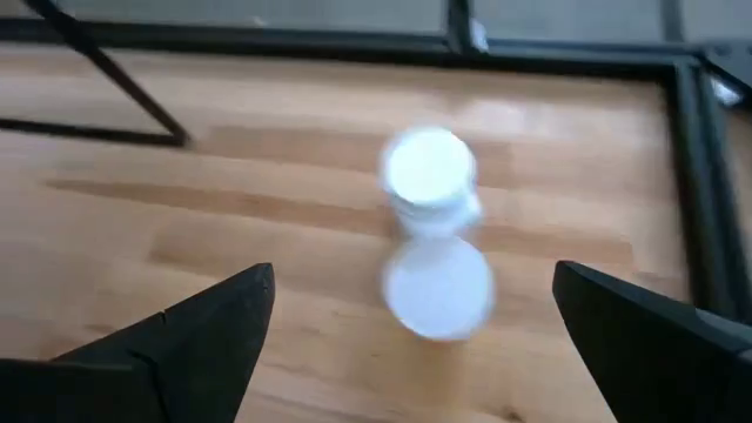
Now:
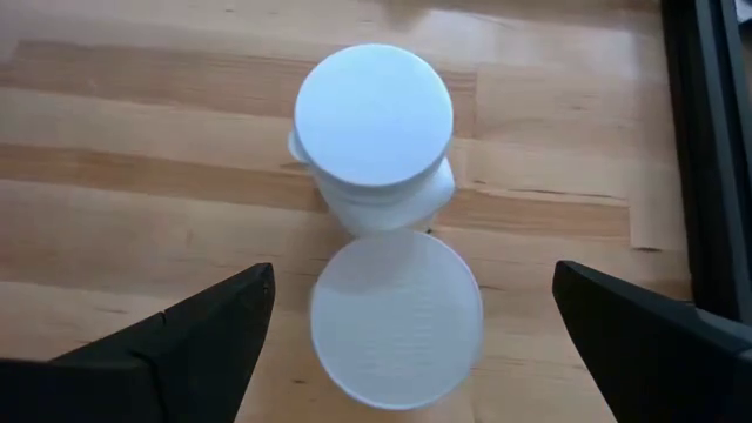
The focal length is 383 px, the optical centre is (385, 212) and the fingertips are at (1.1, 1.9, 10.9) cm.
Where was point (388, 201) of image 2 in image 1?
[435, 217]
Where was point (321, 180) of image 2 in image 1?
[395, 203]
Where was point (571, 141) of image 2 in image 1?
[584, 192]
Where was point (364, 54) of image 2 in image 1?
[422, 132]
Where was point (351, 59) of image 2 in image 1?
[416, 134]
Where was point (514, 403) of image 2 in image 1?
[535, 387]
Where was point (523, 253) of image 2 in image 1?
[544, 272]
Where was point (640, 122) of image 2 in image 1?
[643, 178]
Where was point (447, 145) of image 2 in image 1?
[470, 183]
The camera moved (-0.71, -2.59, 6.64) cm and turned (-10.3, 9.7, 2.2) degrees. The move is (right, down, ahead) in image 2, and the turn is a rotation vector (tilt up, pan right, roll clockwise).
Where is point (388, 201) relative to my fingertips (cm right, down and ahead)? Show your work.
Match in image 1: (435, 217)
Lens distortion: small
Without the rotation = (435, 217) rotated by (10.3, -9.7, -2.2) degrees = (369, 147)
Disparity in y = 147 − 201 = -54 px
Pixels from centre = 147 − 212 = -65 px
Depth = (focal length × move down − pixels from centre × move ahead) / disparity = (383 × (-2.59) − (-65) × 6.64) / (-54) = (-991.97 − (-431.6)) / (-54) = -560.37 / (-54) = 10.4 cm
Right of the camera = (x − centre x) × depth / focal length = (388 − 385) × 10.4 / 383 = 0.1 cm
Down from the camera = (y − centre y) × depth / focal length = (201 − 212) × 10.4 / 383 = -0.3 cm
Offset = (right, down, depth) − fingertips = (0.1, -0.3, 10.4) − (1.1, 1.9, 10.9) = (-1.0, -2.2, -0.5) cm
Would closing now pinch that exact spot? no
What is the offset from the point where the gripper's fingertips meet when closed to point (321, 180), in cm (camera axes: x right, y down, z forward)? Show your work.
Match in image 1: (395, 203)
Lens distortion: small
Without the rotation = (395, 203) rotated by (10.3, -9.7, -2.2) degrees = (327, 133)
Disparity in y = 133 − 180 = -47 px
Pixels from centre = 133 − 212 = -79 px
Depth = (focal length × move down − pixels from centre × move ahead) / disparity = (383 × (-2.59) − (-79) × 6.64) / (-47) = (-991.97 − (-524.56)) / (-47) = -467.41 / (-47) = 9.9 cm
Right of the camera = (x − centre x) × depth / focal length = (321 − 385) × 9.9 / 383 = -1.7 cm
Down from the camera = (y − centre y) × depth / focal length = (180 − 212) × 9.9 / 383 = -0.8 cm
Offset = (right, down, depth) − fingertips = (-1.7, -0.8, 9.9) − (1.1, 1.9, 10.9) = (-2.8, -2.7, -1.0) cm
Would closing now pinch that exact spot? no
